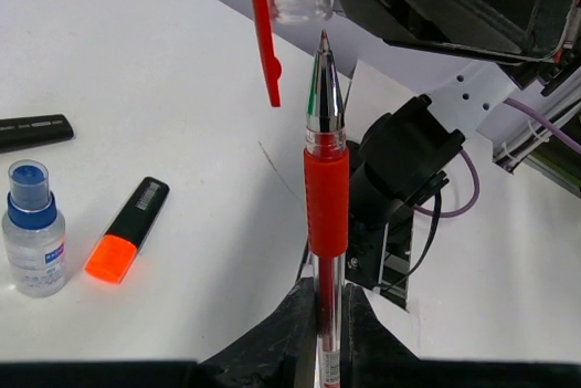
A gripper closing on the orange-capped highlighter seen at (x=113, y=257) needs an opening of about 3 centimetres.
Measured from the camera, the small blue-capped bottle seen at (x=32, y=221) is 24 centimetres away.
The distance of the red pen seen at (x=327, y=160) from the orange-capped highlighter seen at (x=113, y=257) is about 30 centimetres.
